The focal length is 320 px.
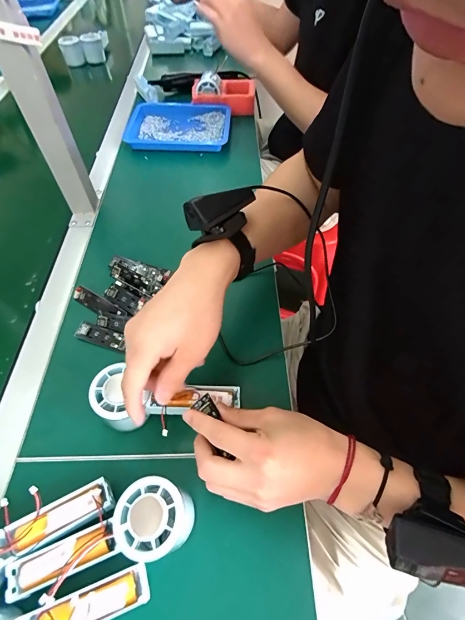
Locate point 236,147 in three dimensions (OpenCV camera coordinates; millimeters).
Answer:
(9, -344, 684)

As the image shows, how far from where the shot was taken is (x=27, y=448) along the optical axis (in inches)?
13.63

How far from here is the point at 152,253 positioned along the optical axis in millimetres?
611

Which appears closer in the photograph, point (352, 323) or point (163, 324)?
point (163, 324)

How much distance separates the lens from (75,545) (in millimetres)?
272

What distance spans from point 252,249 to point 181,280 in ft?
0.290

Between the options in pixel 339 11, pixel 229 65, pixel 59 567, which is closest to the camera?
pixel 59 567

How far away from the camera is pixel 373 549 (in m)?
0.421

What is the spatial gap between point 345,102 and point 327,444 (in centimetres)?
25.4

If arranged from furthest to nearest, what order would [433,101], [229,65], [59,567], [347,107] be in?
[229,65], [59,567], [347,107], [433,101]

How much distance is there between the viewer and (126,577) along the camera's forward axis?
0.265 m

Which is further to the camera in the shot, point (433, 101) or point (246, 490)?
point (246, 490)

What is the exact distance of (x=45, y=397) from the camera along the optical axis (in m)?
0.379

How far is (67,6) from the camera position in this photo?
51.63 inches

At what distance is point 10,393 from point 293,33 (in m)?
0.994

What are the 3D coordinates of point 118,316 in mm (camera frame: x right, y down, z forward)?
(-152, 9, 429)

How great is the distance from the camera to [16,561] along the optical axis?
0.268 m

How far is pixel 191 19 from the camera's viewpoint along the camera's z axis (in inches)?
40.38

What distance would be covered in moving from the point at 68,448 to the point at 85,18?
2040 millimetres

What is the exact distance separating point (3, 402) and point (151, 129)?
2.052 feet

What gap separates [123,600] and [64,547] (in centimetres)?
6.5

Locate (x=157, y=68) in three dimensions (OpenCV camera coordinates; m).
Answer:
(-0.225, -0.727, 0.972)

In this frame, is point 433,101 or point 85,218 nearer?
point 433,101
